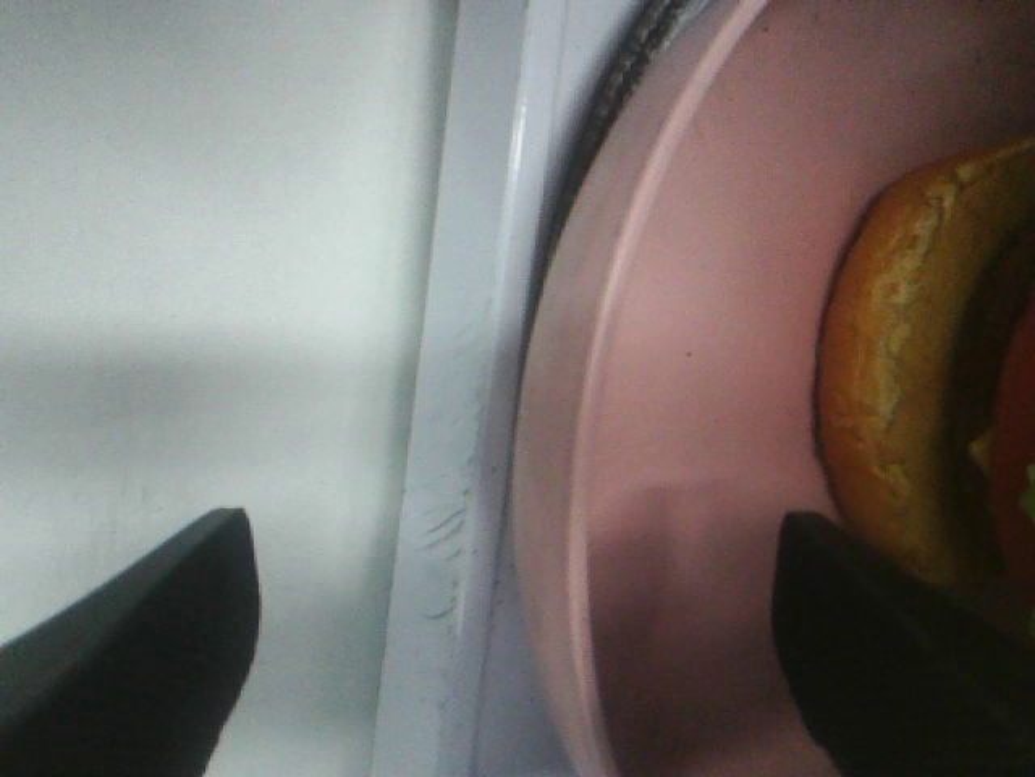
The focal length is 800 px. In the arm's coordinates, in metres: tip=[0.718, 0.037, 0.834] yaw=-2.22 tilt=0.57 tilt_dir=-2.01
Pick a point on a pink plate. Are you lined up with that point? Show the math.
Pink plate: pixel (667, 457)
Going straight down, the gripper lands at: (519, 566)
Error right in the picture ≈ 0.056 m
Error up in the picture ≈ -0.004 m
Picture right, in the arm's axes = (cos(yaw), sin(yaw)) = (cos(-2.22), sin(-2.22)) = (-0.605, -0.797)
Picture up, in the arm's axes = (-sin(yaw), cos(yaw)) = (0.797, -0.605)
Move = error right × picture right + error up × picture up = 0.056 × (-0.605, -0.797) + (-0.004) × (0.797, -0.605) = (-0.037, -0.042) m
Goal = tip + move = (0.718, 0.037) + (-0.037, -0.042) = (0.681, -0.005) m
Distance to move = √((-0.037)² + (-0.042)²) = 0.056 m
Lined up (within 0.02 m)? 0.056 ≥ 0.02, so no
